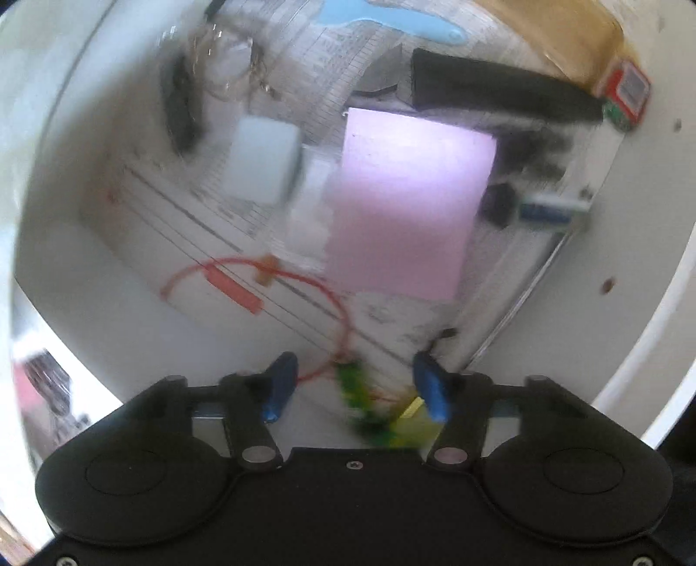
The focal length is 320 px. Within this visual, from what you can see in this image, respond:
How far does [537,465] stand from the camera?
53 mm

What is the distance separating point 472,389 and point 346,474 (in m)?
0.05

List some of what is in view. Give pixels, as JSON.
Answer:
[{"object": "red packet", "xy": [627, 93]}, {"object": "long black bar", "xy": [500, 87]}, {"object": "printed paper", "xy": [182, 204]}, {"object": "white box", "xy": [265, 160]}, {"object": "open drawer", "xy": [630, 227]}, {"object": "thin red cord", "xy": [296, 276]}]

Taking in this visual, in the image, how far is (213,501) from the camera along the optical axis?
4.6 cm

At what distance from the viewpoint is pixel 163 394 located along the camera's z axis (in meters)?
0.07

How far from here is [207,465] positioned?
5.5cm

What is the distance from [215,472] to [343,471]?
0.03 m

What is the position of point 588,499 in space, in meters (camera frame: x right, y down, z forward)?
(0.046, 0.042, 0.039)

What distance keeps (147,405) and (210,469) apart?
3.2 cm

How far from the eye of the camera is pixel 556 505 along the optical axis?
4.1 cm

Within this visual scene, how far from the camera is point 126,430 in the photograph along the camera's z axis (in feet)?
0.19

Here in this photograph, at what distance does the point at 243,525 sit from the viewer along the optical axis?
43 mm

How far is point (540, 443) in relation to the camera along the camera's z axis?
59 mm

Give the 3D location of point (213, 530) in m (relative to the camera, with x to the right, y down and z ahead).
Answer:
(-0.024, 0.043, 0.040)

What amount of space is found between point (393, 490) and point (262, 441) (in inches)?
1.26
